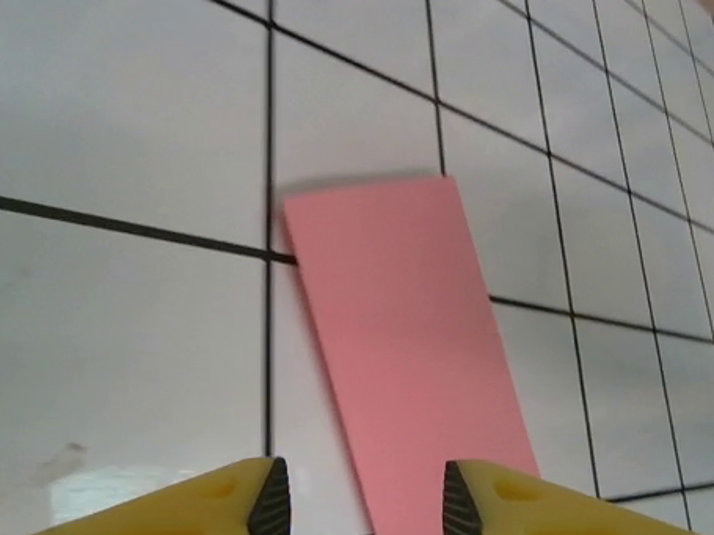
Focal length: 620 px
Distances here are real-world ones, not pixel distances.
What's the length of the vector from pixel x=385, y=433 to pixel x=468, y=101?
18.7 cm
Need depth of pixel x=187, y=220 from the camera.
20.8 cm
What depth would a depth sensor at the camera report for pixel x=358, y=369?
23.9 cm
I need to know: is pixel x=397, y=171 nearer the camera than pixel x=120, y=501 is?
no
